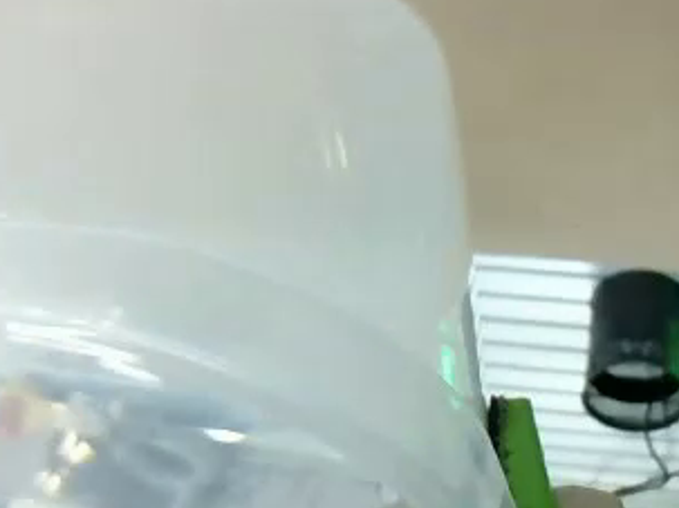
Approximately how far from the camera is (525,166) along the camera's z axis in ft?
1.265

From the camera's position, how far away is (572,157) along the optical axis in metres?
0.374

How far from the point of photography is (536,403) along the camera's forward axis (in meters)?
0.735

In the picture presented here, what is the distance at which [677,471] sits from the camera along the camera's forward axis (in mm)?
739

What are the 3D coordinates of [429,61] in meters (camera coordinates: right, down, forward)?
(0.039, -0.087, 0.357)

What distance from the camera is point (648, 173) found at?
1.204ft

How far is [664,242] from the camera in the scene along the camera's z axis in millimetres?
391

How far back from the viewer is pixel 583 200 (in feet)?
1.277

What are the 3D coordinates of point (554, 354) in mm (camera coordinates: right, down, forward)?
(186, 88, 686)

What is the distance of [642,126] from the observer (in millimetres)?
351

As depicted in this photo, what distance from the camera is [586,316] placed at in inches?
25.40

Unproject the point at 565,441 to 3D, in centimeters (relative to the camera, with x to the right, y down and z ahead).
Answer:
(21.9, 18.6, 76.0)
